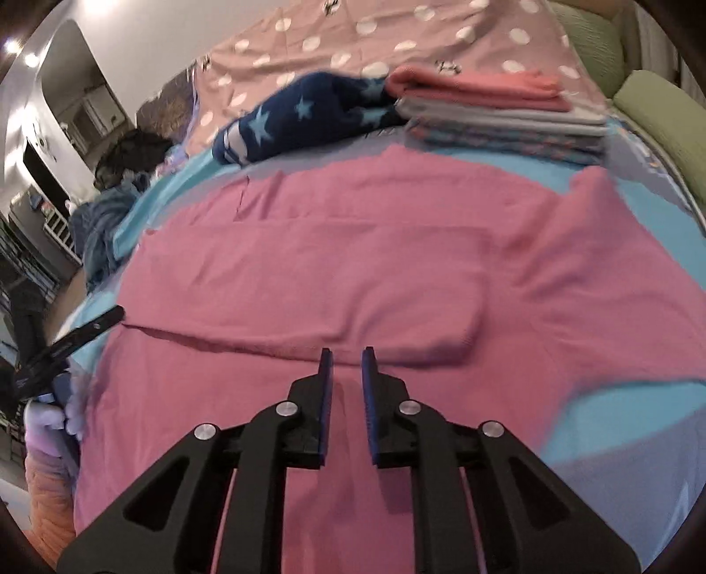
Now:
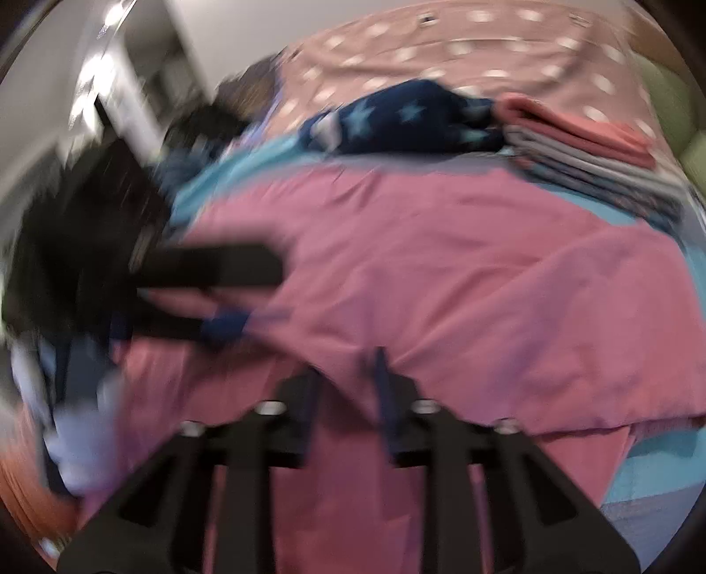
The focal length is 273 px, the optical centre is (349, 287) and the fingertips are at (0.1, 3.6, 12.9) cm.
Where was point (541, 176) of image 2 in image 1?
[440, 142]
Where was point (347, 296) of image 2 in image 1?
[261, 306]
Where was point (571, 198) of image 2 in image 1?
[472, 157]
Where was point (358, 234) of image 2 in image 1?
[263, 244]
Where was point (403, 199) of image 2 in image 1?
[302, 197]
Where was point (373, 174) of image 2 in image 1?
[275, 178]
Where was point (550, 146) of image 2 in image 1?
[445, 111]
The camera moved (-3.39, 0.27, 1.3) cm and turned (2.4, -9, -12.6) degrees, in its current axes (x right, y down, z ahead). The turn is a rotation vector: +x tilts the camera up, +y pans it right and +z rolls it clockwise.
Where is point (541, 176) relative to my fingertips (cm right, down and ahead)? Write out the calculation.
Same point in image 1: (440, 142)
Lens distortion: too large to triangulate
Depth ≈ 19.9 cm
Right of the camera ≈ 18.6 cm
Down from the camera ≈ -10.8 cm
Offset = (right, down, depth) - fingertips = (18.6, -10.8, 19.9) - (0.1, 3.6, 12.9) = (18.5, -14.4, 7.0) cm
Is that point where the fingertips would close? no
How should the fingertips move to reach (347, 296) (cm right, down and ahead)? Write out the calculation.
Same point in image 1: (261, 306)
Lens distortion: too large to triangulate
Depth ≈ 16.7 cm
Right of the camera = (x - centre x) * depth / focal length = (347 - 349) * 16.7 / 273 = -0.1 cm
Down from the camera = (y - centre y) * depth / focal length = (296 - 287) * 16.7 / 273 = 0.6 cm
Offset = (right, down, depth) - fingertips = (-0.1, 0.6, 16.7) - (0.1, 3.6, 12.9) = (-0.2, -3.0, 3.8) cm
Is that point where the fingertips would close? no
